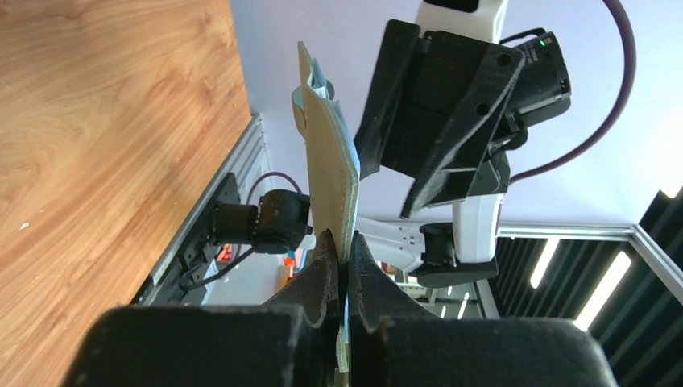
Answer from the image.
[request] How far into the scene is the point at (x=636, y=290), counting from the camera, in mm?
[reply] About 2341 mm.
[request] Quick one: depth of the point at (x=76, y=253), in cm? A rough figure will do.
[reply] About 29 cm.
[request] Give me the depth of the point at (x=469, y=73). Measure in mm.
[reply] About 227 mm.
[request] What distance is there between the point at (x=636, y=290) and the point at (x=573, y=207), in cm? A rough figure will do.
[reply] About 214 cm.
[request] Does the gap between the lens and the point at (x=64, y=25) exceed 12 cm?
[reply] Yes.
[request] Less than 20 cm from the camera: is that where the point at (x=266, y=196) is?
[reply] No.
